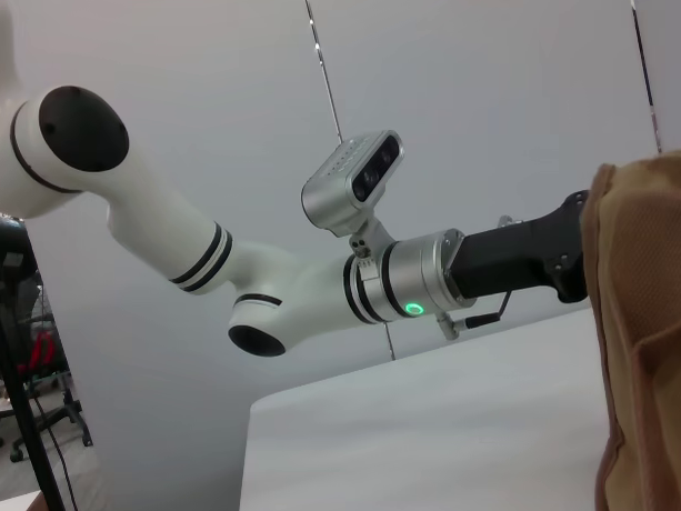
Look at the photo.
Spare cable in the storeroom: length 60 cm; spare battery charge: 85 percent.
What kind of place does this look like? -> An indoor robotics workspace
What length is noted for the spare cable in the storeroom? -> The spare cable is noted as 60 cm long.
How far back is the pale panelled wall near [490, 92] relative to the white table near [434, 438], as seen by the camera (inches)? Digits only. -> 10.9
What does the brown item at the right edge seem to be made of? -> Woven fabric
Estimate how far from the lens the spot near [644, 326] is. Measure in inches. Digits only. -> 12.0
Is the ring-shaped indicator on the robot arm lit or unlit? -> Lit
